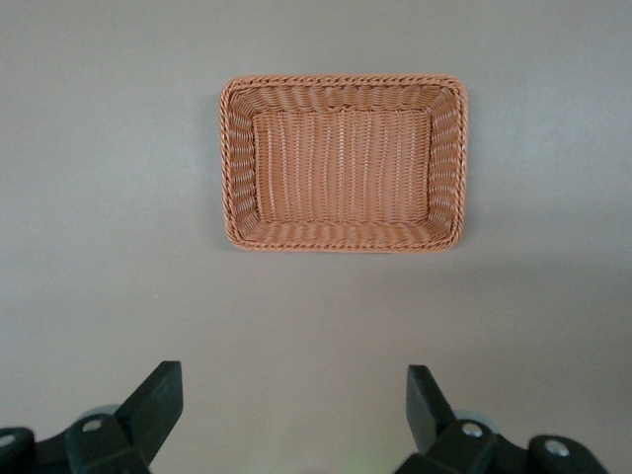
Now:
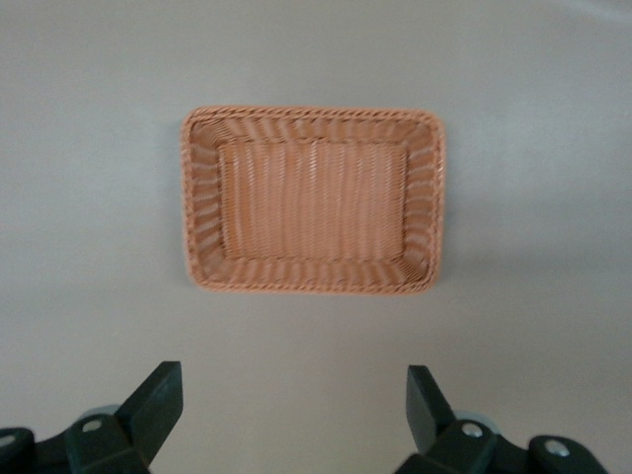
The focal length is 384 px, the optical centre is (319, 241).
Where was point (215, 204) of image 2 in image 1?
[251, 171]
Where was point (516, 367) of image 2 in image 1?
[539, 327]
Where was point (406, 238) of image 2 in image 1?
[430, 200]
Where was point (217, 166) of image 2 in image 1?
[252, 135]
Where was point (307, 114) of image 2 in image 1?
[336, 81]
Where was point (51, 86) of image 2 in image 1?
[100, 64]
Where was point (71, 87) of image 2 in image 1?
[118, 64]
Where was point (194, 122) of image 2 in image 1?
[231, 92]
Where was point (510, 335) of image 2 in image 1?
[532, 295]
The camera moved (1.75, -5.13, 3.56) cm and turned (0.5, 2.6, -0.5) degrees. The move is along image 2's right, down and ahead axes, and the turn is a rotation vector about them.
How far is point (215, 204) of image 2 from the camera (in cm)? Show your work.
In image 1: (251, 171)
Lens distortion: small
Without the rotation = (251, 171) rotated by (-0.5, -2.6, 0.5) degrees = (234, 173)
Shift in y = 173 - 204 = -31 px
Pixels from centre = 173 - 241 = -68 px
Depth = (focal length * move down - pixels from centre * move ahead) / shift = (384 * (-5.13) - (-68) * 3.56) / (-31) = (-1969.92 - (-242.08)) / (-31) = -1727.84 / (-31) = 55.7 cm
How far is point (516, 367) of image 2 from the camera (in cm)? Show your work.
In image 1: (539, 327)
Lens distortion: small
Without the rotation = (539, 327) rotated by (-0.5, -2.6, 0.5) degrees = (516, 330)
Shift in y = 330 - 367 = -37 px
Pixels from centre = 330 - 241 = 89 px
Depth = (focal length * move down - pixels from centre * move ahead) / shift = (384 * (-5.13) - 89 * 3.56) / (-37) = (-1969.92 - 316.84) / (-37) = -2286.76 / (-37) = 61.8 cm
